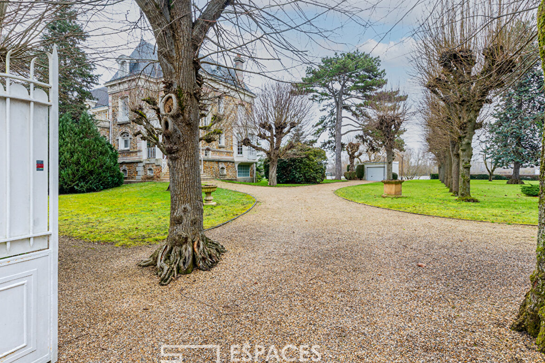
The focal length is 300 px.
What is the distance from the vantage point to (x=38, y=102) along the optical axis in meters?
1.96

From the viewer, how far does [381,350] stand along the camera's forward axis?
243 centimetres

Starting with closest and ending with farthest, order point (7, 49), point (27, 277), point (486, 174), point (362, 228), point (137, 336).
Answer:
point (27, 277), point (137, 336), point (7, 49), point (362, 228), point (486, 174)

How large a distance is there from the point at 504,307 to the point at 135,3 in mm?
5264

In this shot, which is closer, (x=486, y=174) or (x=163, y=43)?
(x=163, y=43)

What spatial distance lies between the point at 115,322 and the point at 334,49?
374 centimetres

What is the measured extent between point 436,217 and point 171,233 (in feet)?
22.4

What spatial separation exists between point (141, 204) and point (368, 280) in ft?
27.9

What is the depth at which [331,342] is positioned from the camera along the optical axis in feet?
8.27

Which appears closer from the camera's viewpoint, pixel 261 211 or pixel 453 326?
pixel 453 326

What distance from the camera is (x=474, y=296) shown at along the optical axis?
3.37 metres

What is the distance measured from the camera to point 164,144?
3.97 meters

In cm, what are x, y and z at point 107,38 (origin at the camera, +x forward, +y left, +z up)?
(367, 221, 191)

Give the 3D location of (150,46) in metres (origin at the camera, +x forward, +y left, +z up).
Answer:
(3.85, 1.69, 1.88)

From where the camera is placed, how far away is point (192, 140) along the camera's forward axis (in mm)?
4090

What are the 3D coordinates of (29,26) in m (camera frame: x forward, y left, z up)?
(3.60, 3.26, 2.08)

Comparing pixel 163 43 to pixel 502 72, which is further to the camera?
pixel 502 72

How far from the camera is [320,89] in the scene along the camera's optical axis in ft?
87.3

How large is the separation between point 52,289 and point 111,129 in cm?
2255

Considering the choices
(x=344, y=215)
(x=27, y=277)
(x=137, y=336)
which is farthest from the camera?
(x=344, y=215)

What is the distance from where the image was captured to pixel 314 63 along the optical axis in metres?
4.04

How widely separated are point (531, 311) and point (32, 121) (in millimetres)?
4051

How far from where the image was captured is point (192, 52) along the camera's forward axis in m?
3.92
